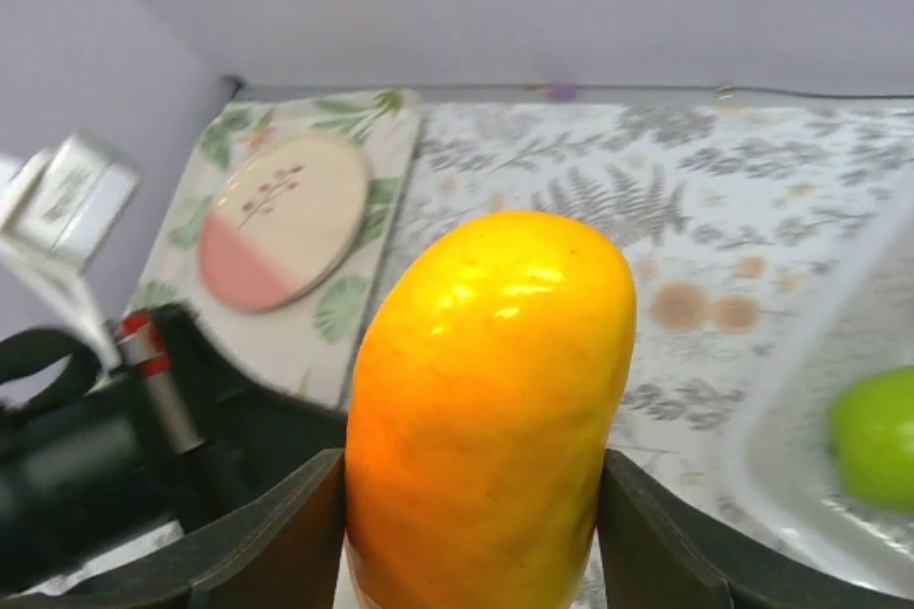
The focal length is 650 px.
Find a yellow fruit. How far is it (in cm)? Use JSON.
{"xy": [495, 355], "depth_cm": 10.8}
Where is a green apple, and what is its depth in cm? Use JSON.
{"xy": [913, 429], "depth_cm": 32.3}
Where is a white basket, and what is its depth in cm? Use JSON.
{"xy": [868, 322], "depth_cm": 36.7}
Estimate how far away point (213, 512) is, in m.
0.23
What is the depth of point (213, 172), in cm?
74.7
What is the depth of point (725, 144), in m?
0.51
